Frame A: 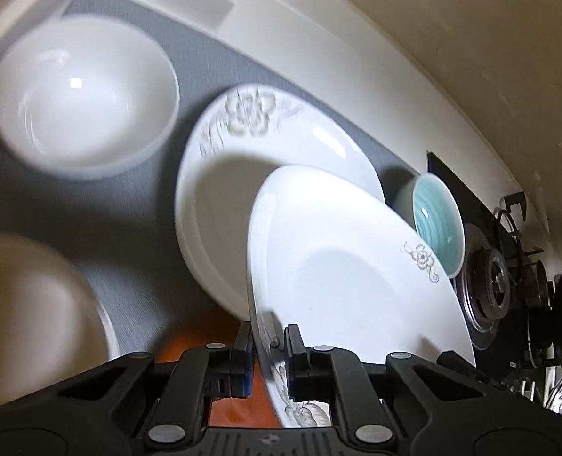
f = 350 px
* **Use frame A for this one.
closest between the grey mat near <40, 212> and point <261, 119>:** the grey mat near <40, 212>
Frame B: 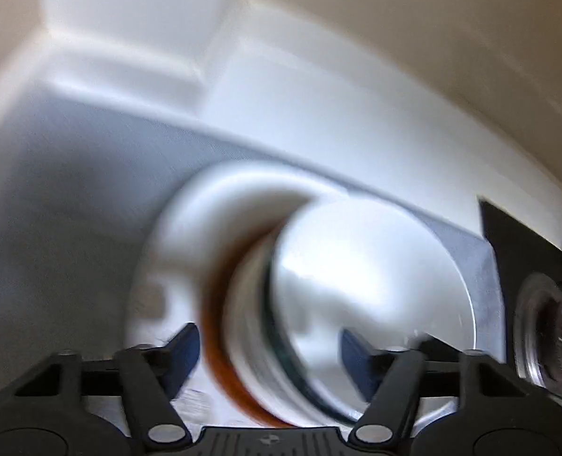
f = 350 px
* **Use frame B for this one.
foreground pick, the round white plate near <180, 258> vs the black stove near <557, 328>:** the round white plate
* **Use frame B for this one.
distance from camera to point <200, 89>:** 0.270 m
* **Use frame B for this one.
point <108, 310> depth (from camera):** 0.209 m
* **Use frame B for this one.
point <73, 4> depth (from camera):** 0.193 m
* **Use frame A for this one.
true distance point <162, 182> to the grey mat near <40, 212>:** 0.090 m
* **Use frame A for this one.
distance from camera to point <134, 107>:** 0.211 m
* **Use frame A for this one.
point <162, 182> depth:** 0.241 m
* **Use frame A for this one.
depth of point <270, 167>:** 0.299 m
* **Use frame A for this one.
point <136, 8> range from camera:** 0.249 m
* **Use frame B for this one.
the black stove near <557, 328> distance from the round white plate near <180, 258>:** 0.444 m
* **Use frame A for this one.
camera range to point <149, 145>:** 0.189 m
